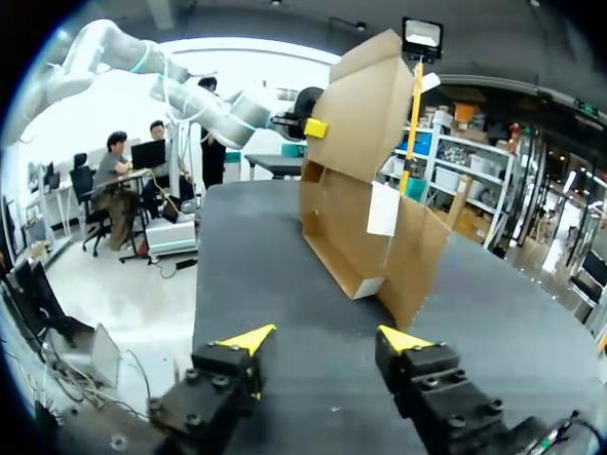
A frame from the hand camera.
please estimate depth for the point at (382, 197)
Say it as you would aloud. one hundred ninety-six millimetres
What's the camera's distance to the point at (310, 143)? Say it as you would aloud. three hundred fifty-two millimetres
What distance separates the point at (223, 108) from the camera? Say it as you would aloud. five hundred eight millimetres
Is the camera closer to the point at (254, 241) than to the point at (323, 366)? no
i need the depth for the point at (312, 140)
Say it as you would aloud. three hundred forty millimetres
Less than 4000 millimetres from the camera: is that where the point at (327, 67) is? yes
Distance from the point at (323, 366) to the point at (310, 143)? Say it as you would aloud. three hundred twenty-nine millimetres
